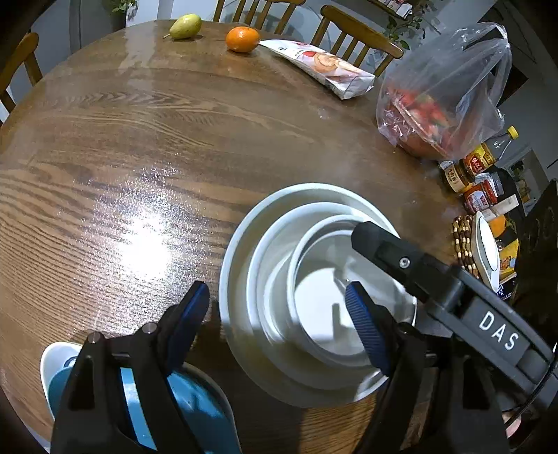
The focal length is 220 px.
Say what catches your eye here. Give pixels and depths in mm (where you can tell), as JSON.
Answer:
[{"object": "red bowl", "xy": [423, 146], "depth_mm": 285}, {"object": "pear", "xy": [186, 26]}, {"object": "white dish", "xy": [488, 251]}, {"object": "blue plate", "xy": [195, 401]}, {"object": "beaded trivet", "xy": [464, 244], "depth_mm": 277}, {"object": "snack packet", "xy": [327, 66], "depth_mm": 274}]

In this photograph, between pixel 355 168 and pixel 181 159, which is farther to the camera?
pixel 355 168

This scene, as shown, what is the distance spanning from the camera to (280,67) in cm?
30.0

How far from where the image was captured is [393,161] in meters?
0.298

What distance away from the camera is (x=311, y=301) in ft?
0.488

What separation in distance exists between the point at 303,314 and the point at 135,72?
0.370m

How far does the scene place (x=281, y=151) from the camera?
215 millimetres

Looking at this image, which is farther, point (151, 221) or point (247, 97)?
point (247, 97)

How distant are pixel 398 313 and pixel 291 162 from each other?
0.171 m

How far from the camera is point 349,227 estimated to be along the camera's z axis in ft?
0.407

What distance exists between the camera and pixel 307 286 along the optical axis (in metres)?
0.151

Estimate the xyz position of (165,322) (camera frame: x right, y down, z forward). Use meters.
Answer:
(-0.050, 0.040, 0.076)

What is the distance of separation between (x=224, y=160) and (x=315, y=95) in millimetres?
213

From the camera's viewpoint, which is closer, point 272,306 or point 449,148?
point 272,306

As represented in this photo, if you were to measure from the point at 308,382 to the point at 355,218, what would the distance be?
0.316ft

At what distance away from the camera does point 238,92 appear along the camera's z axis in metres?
0.233

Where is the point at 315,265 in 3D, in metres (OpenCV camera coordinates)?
(0.026, 0.028, 0.157)

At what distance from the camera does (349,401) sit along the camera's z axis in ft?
0.292
